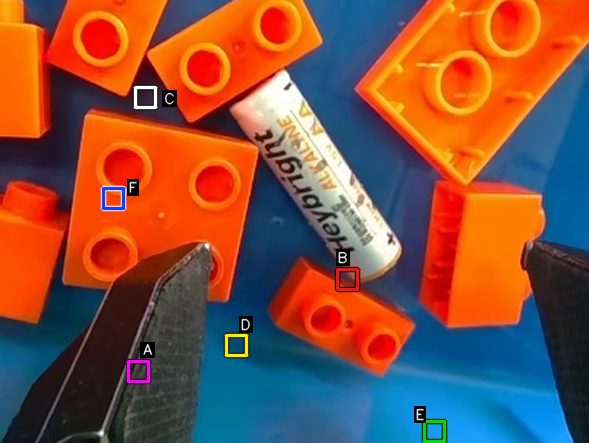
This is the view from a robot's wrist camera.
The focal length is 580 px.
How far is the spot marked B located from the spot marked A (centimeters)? around 7.9 cm
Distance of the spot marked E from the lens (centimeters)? around 12.6 cm
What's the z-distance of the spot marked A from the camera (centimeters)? around 6.4 cm
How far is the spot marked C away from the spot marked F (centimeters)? around 2.3 cm
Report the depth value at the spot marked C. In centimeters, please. around 11.7 cm
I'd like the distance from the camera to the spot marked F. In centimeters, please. around 10.8 cm
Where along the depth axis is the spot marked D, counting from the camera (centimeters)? around 13.5 cm
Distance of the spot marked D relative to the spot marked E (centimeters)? around 4.8 cm
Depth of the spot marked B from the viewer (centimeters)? around 13.7 cm
